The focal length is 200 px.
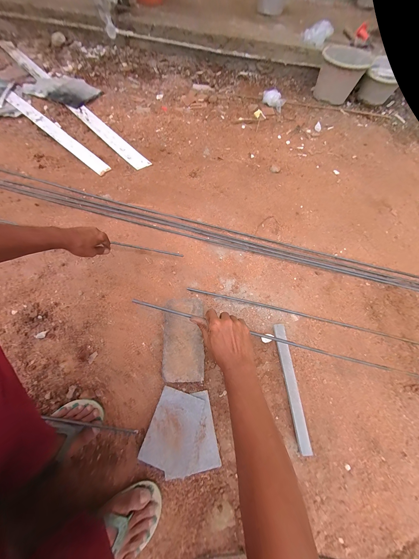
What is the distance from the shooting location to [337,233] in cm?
77.9

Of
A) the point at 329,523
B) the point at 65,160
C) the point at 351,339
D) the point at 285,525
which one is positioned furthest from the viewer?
the point at 65,160

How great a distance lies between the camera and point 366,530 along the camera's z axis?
1.436ft

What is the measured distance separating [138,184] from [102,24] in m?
1.43

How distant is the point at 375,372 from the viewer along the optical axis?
556 mm

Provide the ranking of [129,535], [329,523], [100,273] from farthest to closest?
[100,273]
[329,523]
[129,535]

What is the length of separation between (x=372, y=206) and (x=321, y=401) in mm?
800

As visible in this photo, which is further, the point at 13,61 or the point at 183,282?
the point at 13,61

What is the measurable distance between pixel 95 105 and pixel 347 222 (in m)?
1.44

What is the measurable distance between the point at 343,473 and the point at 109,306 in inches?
28.29

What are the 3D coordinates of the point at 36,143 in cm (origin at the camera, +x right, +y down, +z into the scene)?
(-86.9, -68.2, 99.1)

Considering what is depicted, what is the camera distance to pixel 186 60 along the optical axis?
1.36m

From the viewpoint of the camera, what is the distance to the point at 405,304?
64.8cm

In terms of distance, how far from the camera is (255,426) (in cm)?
28.8

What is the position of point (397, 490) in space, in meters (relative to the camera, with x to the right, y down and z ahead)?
(0.417, 0.466, 0.460)

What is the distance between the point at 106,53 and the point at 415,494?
96.32 inches

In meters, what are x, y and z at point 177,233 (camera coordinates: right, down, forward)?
(-0.118, -0.173, 0.746)

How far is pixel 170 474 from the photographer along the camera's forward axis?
0.45 meters

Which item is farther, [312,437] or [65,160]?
[65,160]

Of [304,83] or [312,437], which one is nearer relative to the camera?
[312,437]

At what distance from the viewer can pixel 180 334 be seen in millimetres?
524

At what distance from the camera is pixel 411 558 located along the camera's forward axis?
1.384 feet

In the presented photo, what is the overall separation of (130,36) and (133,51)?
2.57 inches
